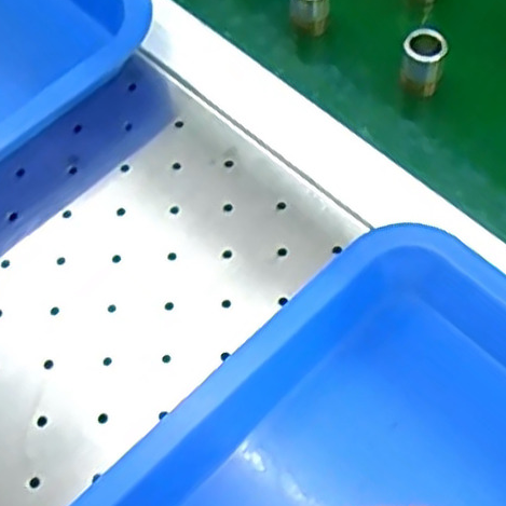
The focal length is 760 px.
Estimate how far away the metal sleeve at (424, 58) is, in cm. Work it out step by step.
Opposite edges: (430, 28), (412, 93)
Actual span ≈ 3.8 cm
Apparent span = √((430 − 412)² + (93 − 28)²) = 67 px
Depth = focal length × actual span / apparent span = 760 × 3.8 / 67 = 43.1 cm
